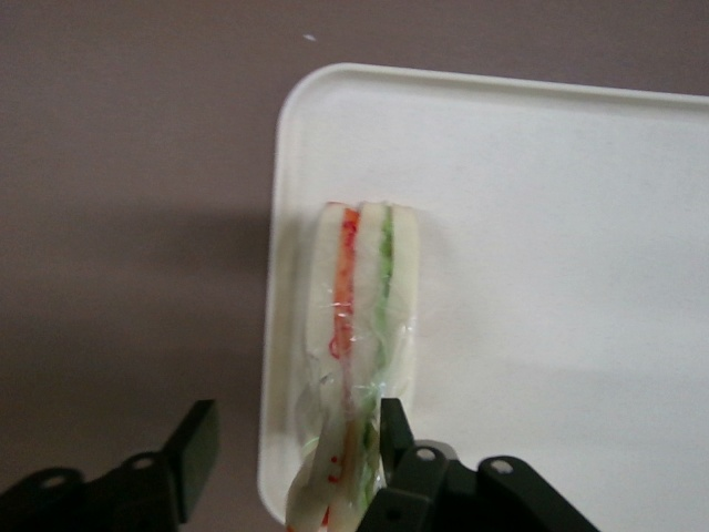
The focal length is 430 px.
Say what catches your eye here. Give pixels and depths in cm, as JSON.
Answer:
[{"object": "sandwich", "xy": [367, 288], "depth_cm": 17.4}, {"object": "tray", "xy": [533, 221], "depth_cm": 22.8}]

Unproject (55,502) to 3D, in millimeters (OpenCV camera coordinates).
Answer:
(-67, 51, 95)

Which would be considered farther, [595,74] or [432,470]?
[595,74]

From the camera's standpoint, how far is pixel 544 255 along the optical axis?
23.1cm

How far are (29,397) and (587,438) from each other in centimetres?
34.3

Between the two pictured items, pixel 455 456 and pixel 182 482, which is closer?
pixel 182 482

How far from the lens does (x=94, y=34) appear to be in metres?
0.225

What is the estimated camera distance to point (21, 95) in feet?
0.767

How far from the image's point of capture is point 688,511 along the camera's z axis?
255mm

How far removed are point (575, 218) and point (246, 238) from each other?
0.179 m

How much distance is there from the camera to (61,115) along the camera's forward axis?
0.769 ft

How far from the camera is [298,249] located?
0.238m

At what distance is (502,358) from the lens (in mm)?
244

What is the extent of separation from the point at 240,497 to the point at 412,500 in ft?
0.744

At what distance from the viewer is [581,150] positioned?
0.220 metres

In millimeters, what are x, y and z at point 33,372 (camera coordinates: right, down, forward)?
(-202, 63, 267)

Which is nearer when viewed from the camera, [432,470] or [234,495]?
[432,470]

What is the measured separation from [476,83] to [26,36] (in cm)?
23.8
